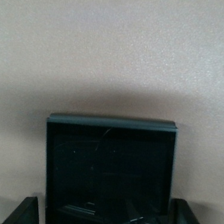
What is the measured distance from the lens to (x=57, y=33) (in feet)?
0.46

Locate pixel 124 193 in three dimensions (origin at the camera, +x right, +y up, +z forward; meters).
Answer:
(0.007, -0.046, 0.128)

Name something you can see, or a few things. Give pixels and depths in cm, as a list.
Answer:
- small black folded phone (110, 172): 12.8 cm

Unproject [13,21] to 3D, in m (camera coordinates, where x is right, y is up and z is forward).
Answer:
(-0.058, 0.054, 0.142)

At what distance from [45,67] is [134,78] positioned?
54 millimetres

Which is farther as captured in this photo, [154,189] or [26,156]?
[26,156]

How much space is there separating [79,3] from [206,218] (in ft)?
0.49

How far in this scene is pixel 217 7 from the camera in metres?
0.13

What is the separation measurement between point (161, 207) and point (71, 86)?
3.42 inches

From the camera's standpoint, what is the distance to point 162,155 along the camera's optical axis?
0.12 m

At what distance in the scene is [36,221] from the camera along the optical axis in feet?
0.49

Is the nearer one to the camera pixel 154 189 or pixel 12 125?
pixel 154 189

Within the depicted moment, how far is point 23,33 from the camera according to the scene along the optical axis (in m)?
0.14

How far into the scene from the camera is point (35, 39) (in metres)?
0.14

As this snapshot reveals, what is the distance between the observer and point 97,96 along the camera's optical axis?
5.49 inches

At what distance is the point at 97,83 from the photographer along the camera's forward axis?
0.455 feet

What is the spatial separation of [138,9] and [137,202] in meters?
0.11
